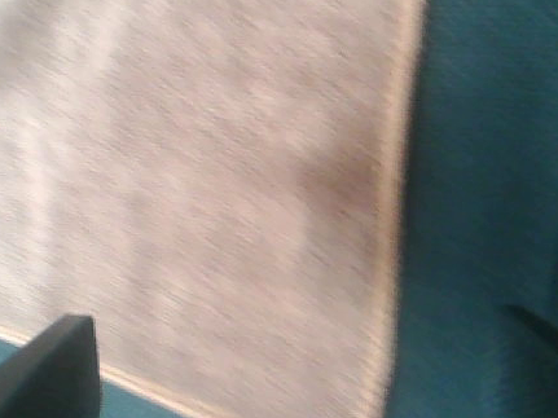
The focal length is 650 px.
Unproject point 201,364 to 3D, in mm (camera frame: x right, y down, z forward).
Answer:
(-23, 47, 197)

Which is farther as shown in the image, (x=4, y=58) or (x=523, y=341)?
(x=4, y=58)

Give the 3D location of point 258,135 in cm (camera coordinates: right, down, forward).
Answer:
(-0.6, -2.0, 17.1)

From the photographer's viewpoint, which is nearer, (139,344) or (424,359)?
(424,359)

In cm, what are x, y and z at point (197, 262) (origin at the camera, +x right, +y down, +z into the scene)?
(-2.4, 1.5, 19.0)

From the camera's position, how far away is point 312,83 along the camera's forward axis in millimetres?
161

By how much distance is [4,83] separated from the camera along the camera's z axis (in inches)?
8.38

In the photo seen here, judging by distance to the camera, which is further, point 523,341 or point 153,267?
point 153,267

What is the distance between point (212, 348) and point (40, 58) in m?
0.104

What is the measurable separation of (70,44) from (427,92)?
111 mm

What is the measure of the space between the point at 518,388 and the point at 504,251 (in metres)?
0.047

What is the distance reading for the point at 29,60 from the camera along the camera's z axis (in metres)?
0.205

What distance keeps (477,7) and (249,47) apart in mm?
58

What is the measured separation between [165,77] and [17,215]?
8.1 centimetres

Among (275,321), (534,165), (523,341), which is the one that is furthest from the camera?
(275,321)

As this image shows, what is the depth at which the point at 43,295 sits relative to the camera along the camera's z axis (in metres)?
0.226

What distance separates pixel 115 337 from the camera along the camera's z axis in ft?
0.698

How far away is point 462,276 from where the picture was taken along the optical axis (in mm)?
152

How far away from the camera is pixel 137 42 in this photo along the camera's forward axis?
0.603ft

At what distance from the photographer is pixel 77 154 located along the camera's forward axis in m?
0.204

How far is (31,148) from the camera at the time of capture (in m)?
0.213

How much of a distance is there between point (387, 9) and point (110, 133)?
9.2cm

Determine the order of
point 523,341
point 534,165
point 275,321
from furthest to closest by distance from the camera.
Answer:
point 275,321 → point 534,165 → point 523,341
